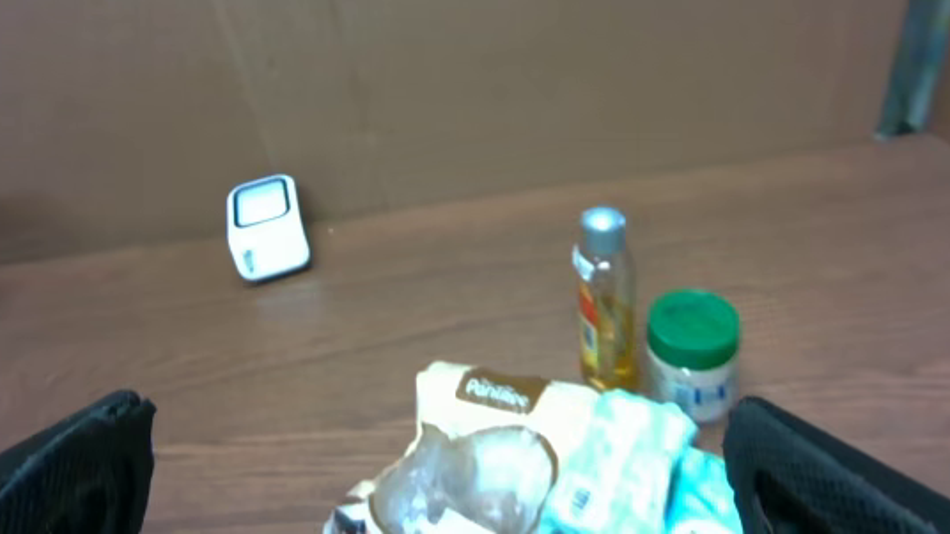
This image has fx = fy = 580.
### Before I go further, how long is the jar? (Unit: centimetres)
Estimated 9.8 centimeters.

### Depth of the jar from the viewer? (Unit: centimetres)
About 43.3 centimeters.

